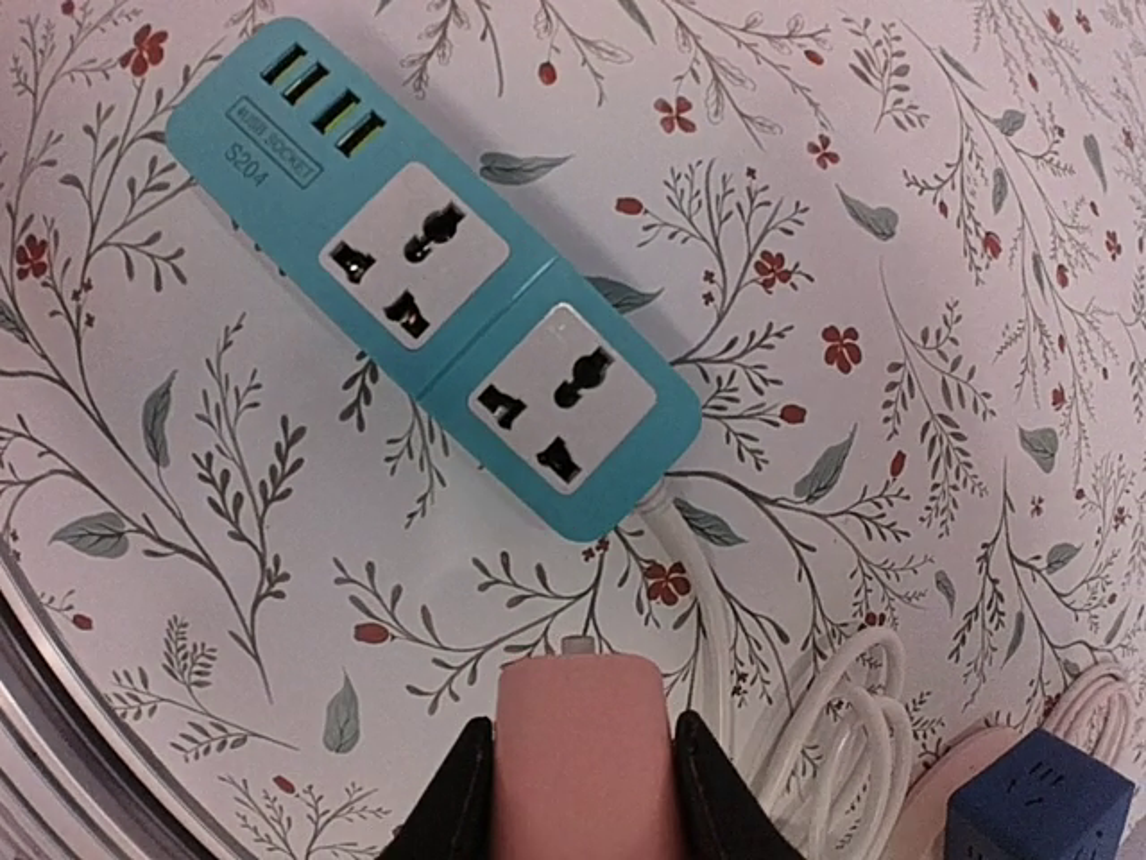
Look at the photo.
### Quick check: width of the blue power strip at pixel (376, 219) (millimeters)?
Maybe 48 millimeters.

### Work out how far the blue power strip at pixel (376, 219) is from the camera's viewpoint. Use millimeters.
Roughly 132 millimeters.

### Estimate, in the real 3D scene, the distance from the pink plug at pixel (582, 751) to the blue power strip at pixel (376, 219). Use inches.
They're about 4.7 inches apart.

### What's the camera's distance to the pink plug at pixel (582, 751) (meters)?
0.076 meters or so.

